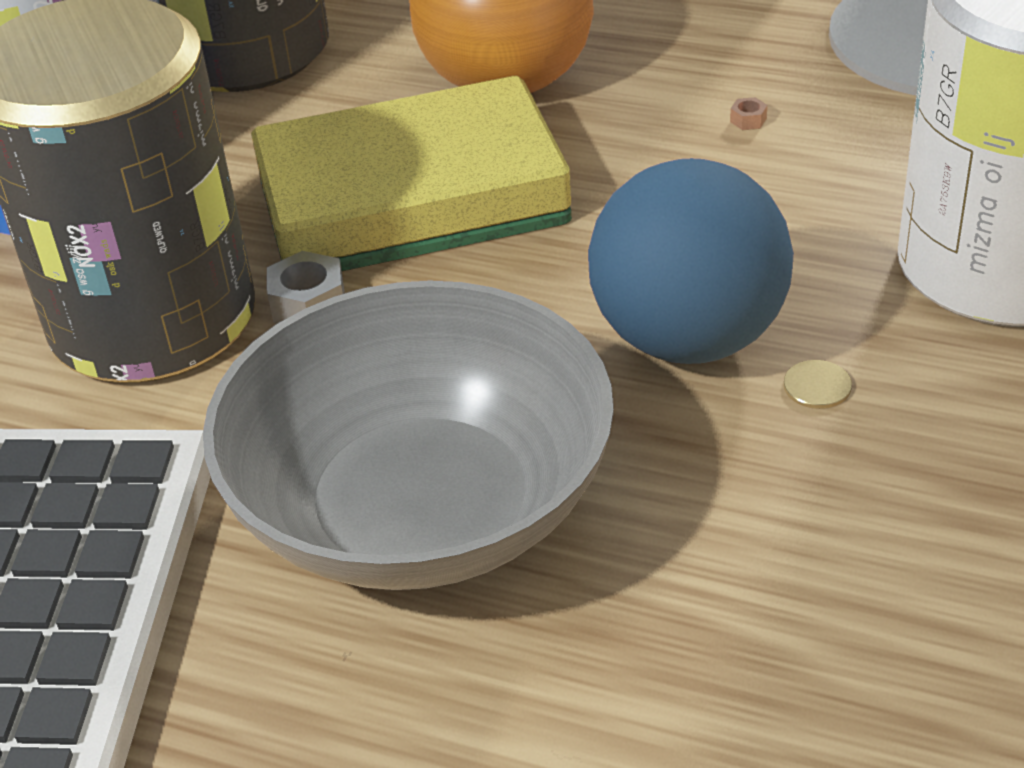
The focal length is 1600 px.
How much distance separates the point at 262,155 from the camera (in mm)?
598

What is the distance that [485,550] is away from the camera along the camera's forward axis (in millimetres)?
430

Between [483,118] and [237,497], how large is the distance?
209 millimetres

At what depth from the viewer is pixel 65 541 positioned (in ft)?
1.537

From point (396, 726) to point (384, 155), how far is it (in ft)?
0.785

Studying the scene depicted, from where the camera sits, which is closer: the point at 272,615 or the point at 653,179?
the point at 272,615

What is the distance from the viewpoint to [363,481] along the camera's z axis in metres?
0.497

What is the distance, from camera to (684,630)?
1.480ft

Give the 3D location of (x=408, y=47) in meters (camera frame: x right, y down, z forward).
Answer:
(-0.045, -0.147, 0.699)

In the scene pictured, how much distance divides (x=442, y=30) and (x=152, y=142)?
17.5 cm

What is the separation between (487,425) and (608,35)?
253mm

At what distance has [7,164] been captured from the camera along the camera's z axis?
48.8cm

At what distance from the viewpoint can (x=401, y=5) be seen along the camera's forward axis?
0.727 meters

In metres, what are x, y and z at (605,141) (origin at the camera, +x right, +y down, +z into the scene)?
(0.037, -0.096, 0.635)

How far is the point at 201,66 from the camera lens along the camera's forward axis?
500 millimetres

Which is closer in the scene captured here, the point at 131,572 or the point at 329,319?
the point at 131,572

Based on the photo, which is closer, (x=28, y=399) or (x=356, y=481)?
(x=356, y=481)
